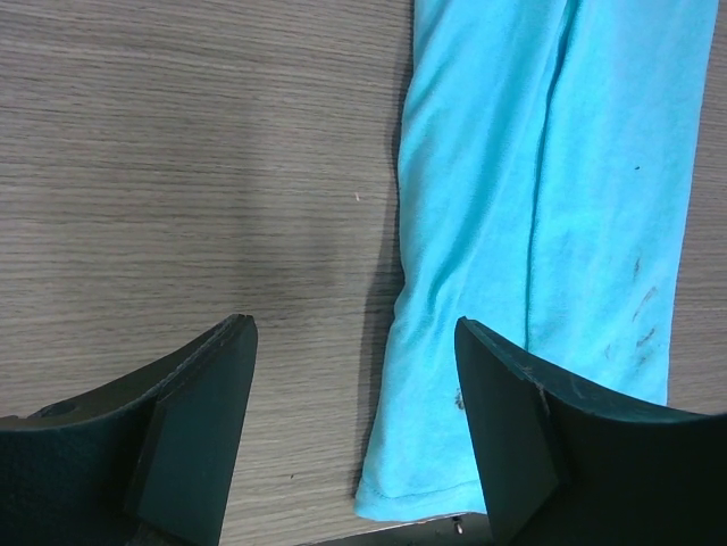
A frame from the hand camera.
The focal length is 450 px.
The estimated depth of the point at (99, 199) from the camera is 17.2 centimeters.
The point at (99, 199) lies at a distance from the point at (468, 312) of about 17.1 centimeters.
Judging by eye, the point at (468, 312) is 22.4 centimeters from the camera.
Of the point at (637, 115) and the point at (478, 100), the lower depth value goes to the point at (478, 100).
Of the two, the point at (46, 89) and the point at (274, 509), the farther is the point at (274, 509).
As the crow flies, the point at (46, 89) to the point at (375, 283) is 15.1 centimeters.
